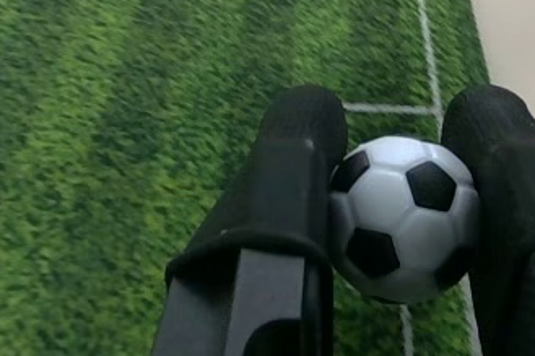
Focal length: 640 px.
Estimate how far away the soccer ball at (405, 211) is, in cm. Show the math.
Real size ≈ 2.1 cm
Endpoints: (405, 138), (405, 303)
Size in pixels = 303 − 138 = 165 px
Distance = focal length × real size / size in pixels = 640 × 2.1 / 165 = 8.1 cm
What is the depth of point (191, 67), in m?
0.14
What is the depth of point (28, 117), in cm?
13.1
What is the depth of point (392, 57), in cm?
14.8
